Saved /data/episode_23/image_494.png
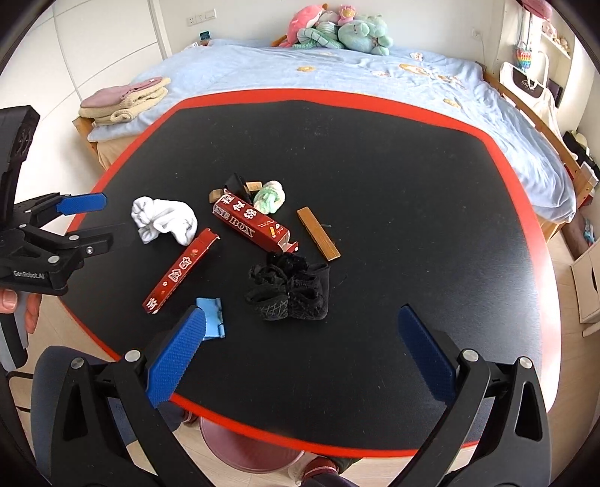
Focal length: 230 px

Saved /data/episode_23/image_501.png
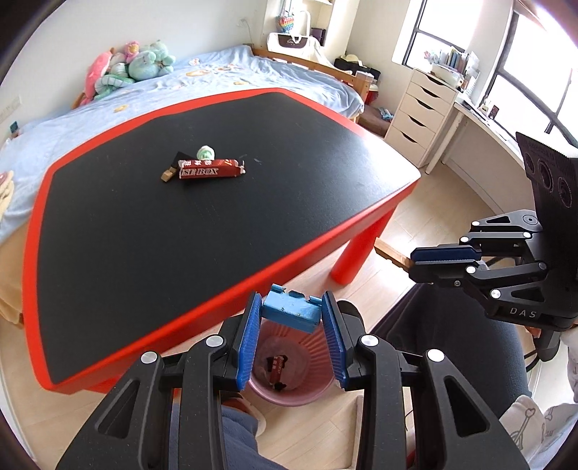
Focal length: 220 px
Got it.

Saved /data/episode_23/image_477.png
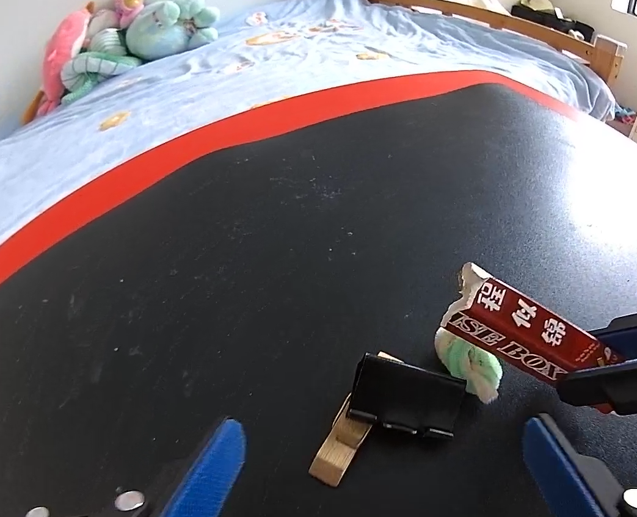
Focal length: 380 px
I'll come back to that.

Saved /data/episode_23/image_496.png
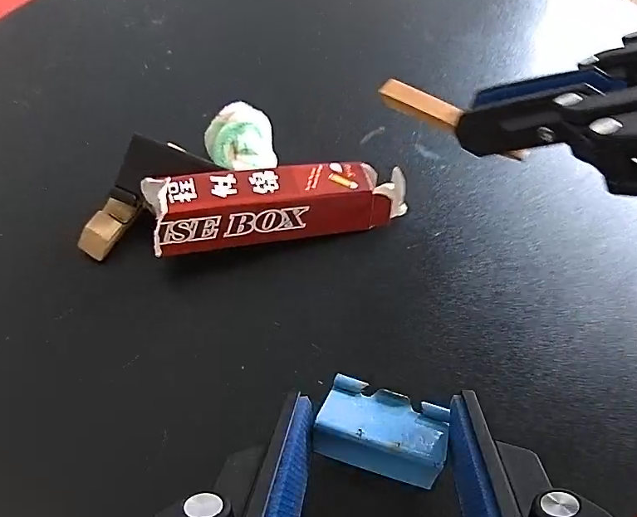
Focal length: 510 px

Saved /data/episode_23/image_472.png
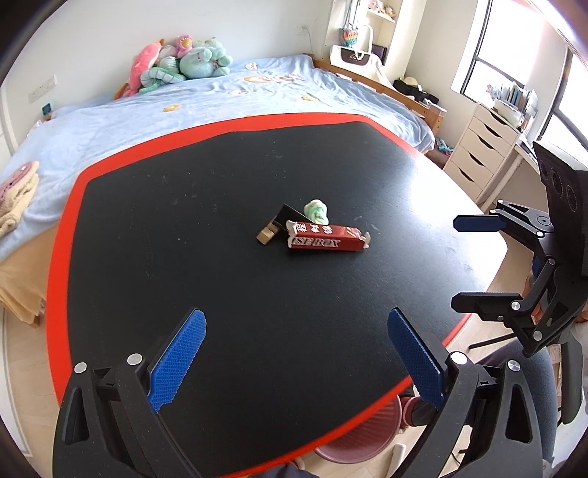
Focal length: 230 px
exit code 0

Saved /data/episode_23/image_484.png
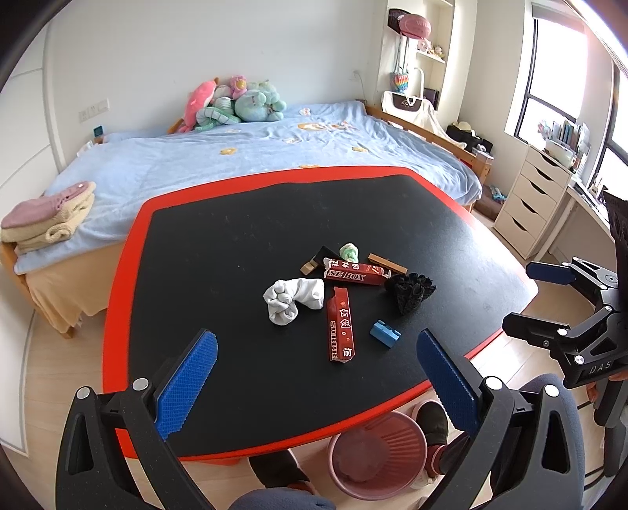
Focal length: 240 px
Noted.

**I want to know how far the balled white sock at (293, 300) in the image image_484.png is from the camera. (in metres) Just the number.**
0.262

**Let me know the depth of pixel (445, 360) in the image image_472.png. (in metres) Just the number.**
0.065

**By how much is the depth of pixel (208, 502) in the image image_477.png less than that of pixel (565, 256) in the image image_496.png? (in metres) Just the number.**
0.107

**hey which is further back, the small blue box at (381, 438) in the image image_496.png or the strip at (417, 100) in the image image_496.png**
strip

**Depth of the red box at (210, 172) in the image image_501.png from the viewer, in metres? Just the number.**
0.274

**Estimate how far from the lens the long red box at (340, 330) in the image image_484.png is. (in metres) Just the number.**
0.254

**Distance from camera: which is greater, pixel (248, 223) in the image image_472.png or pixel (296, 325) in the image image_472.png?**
pixel (248, 223) in the image image_472.png

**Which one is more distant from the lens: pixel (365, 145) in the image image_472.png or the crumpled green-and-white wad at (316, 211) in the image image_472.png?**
pixel (365, 145) in the image image_472.png

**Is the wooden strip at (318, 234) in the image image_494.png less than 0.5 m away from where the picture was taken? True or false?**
true

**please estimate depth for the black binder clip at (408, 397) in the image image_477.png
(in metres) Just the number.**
0.125

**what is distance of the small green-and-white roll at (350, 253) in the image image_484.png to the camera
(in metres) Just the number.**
0.337

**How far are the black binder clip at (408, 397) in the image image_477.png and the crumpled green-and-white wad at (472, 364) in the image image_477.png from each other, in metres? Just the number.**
0.029

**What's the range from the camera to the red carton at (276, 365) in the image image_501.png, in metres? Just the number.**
0.539

